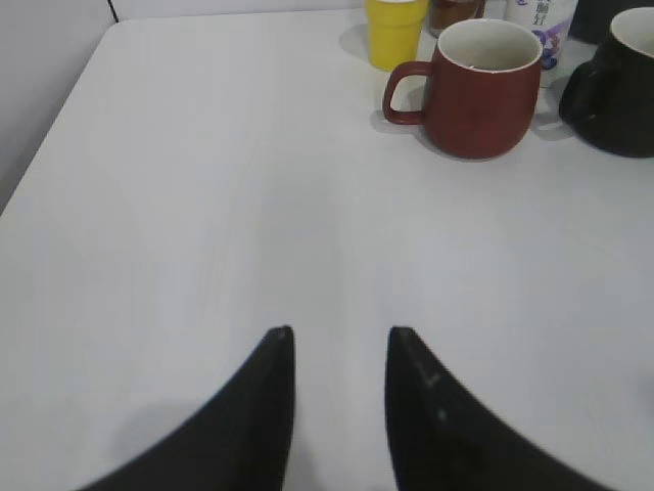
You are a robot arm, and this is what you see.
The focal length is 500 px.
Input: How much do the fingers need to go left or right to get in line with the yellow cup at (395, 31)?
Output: 6 cm right
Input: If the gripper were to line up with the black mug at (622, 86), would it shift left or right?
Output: right
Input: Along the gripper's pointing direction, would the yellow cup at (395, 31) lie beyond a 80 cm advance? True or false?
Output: false
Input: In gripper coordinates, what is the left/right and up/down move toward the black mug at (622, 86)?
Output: 21 cm right, 4 cm up
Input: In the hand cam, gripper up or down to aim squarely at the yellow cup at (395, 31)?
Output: up
